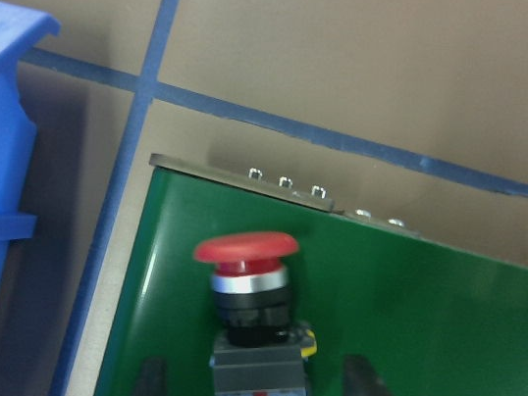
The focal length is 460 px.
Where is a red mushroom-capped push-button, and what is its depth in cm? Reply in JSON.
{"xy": [243, 254], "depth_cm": 17.6}
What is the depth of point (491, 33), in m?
0.258
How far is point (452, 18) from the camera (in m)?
0.259
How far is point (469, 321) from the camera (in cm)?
19.1
